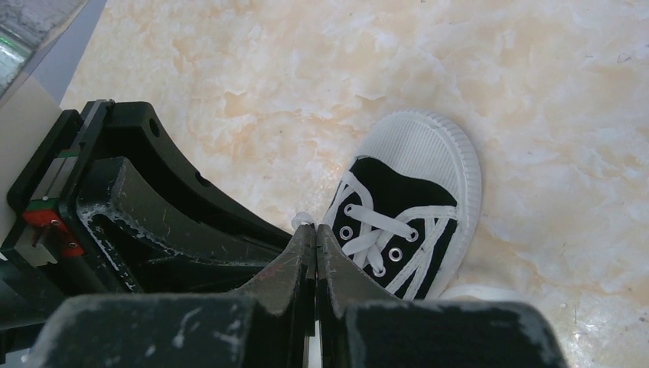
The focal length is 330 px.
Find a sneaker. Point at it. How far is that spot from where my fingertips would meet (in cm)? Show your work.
Where the fingertips would meet: pixel (315, 232), depth: about 14.9 cm
Sneaker: pixel (402, 215), depth: about 21.1 cm
Forward = object depth - fingertip depth = 21.1 - 14.9 = 6.2 cm
Right of the fingertips: about 5.3 cm
Down from the fingertips: about -0.2 cm
Distance = sqrt(forward^2 + right^2 + down^2) = sqrt(6.2^2 + 5.3^2 + (-0.2)^2) = 8.2 cm
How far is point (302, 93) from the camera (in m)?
0.311
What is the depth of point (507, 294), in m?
0.218
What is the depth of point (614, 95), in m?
0.207
